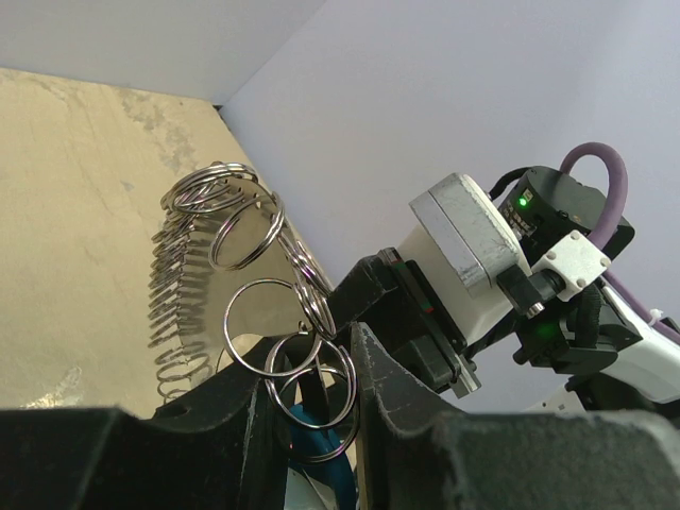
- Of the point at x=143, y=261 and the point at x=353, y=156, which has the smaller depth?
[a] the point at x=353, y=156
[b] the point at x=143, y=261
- [b] the point at x=143, y=261
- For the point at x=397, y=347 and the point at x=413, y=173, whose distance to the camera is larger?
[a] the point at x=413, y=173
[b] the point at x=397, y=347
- [a] the point at x=413, y=173
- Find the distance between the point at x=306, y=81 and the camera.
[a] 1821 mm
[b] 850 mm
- [b] 850 mm
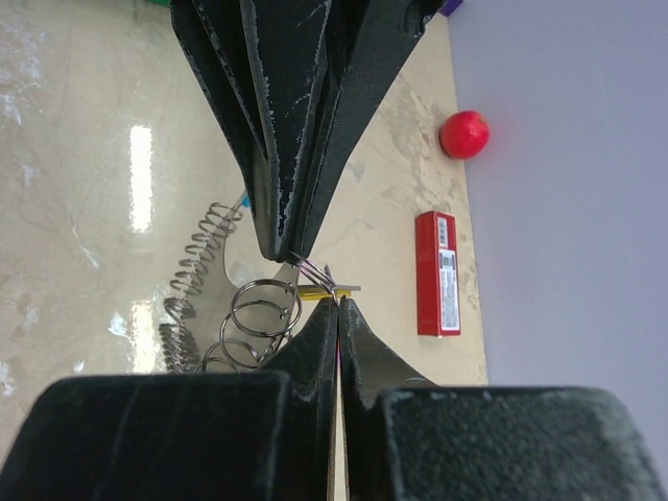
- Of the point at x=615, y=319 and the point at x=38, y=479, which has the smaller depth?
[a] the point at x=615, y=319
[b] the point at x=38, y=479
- [b] the point at x=38, y=479
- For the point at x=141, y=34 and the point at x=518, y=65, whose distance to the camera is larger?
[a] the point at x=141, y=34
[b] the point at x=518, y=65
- [b] the point at x=518, y=65
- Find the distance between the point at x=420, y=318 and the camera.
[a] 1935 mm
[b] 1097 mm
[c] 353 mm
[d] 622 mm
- [d] 622 mm
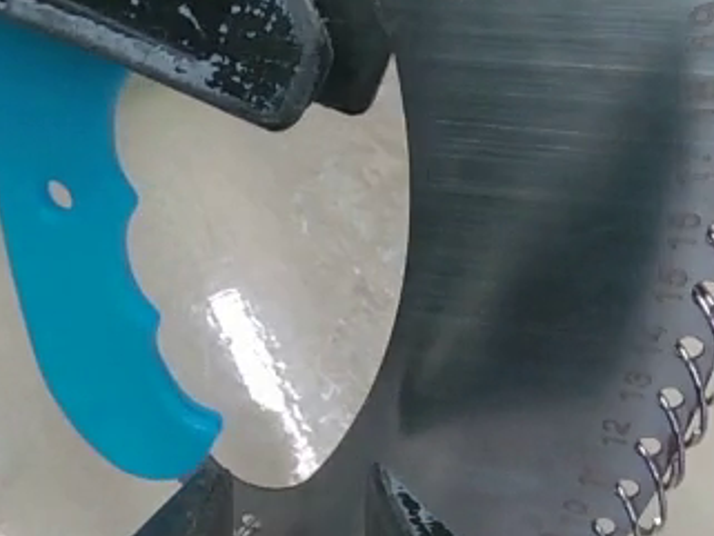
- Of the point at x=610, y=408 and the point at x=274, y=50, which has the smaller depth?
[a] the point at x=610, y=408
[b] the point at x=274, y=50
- [b] the point at x=274, y=50
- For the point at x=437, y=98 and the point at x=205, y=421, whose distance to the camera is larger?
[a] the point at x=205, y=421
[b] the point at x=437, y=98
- [a] the point at x=205, y=421
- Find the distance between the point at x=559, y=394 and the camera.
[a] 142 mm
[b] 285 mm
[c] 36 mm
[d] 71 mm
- [a] 142 mm
